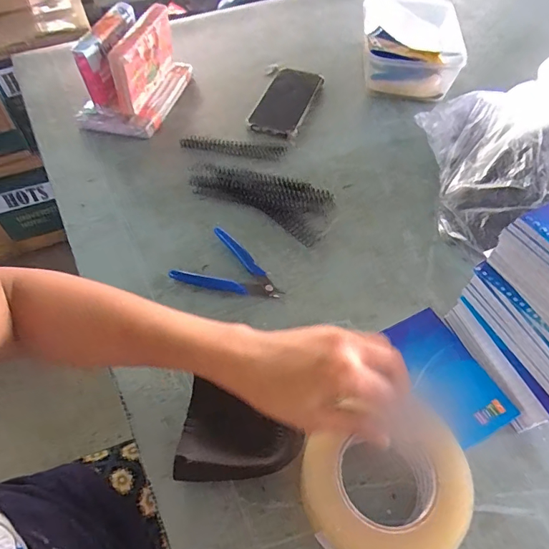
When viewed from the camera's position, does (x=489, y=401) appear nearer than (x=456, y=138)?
Yes

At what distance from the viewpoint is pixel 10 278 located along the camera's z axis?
0.335m

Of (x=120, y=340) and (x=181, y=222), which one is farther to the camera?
(x=181, y=222)

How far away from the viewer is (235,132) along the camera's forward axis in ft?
2.259

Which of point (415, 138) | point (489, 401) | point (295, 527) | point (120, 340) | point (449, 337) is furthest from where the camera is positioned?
point (415, 138)

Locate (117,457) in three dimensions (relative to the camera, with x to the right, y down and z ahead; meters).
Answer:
(-0.198, 0.231, 0.541)

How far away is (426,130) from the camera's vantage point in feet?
2.173

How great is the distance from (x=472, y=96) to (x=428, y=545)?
1.936ft

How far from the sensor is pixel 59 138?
713mm

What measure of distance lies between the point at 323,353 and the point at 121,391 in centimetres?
25.1

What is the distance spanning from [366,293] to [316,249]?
3.40 inches

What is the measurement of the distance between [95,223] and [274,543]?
43.6 cm

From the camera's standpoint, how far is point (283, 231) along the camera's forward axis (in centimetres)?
55.5

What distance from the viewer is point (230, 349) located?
286 mm

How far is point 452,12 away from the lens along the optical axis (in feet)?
2.643

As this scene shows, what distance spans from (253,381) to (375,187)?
412mm

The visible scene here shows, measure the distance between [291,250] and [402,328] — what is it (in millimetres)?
165

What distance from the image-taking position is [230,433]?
39.2cm

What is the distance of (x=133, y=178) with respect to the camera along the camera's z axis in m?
0.638

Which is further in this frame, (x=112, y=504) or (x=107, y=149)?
(x=107, y=149)

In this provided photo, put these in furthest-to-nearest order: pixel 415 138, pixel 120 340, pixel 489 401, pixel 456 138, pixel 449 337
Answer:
pixel 415 138 → pixel 456 138 → pixel 449 337 → pixel 489 401 → pixel 120 340

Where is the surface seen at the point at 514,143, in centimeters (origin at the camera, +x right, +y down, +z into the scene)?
(30.6, -16.7, 55.2)

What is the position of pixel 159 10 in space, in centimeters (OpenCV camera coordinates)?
(-18.8, -43.2, 71.4)
